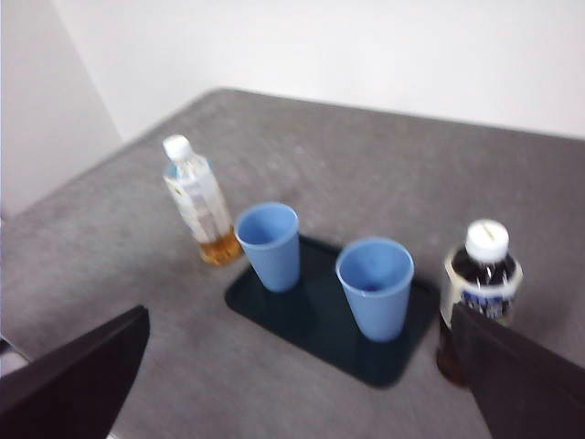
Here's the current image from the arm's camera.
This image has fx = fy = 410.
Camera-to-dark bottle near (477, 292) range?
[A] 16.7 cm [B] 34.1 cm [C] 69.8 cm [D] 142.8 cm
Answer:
B
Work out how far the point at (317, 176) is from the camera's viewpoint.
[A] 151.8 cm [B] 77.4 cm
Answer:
B
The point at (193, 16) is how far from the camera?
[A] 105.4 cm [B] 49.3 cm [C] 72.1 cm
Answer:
A
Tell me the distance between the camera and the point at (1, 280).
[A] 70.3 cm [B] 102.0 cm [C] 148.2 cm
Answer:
A
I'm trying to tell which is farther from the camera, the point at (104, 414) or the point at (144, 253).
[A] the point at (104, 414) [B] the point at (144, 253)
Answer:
B
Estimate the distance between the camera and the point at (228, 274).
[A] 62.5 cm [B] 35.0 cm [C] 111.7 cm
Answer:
A
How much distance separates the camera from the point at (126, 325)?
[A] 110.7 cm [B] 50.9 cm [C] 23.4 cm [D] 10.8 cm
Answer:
D
